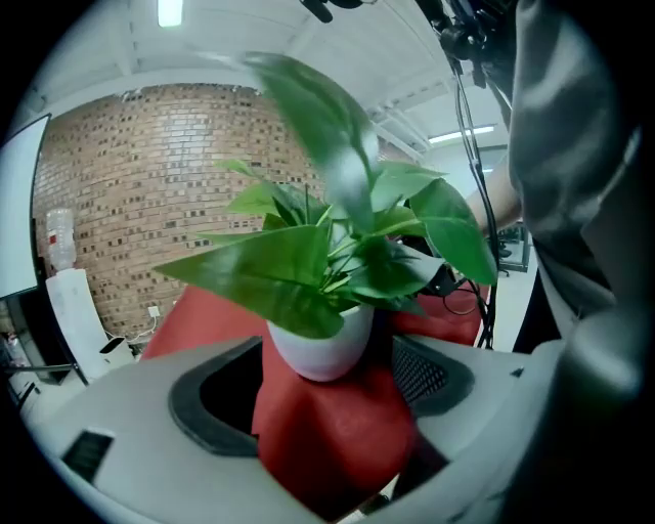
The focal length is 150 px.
The photo places the spot at 227,191 at a depth of 1.57 m.
The photo places the spot at 200,175 at a depth of 1.35 m.
Of the spot at 219,215 and the spot at 301,176, the one with the larger depth is the spot at 301,176.
The spot at 236,142 is at a depth of 1.51 m.
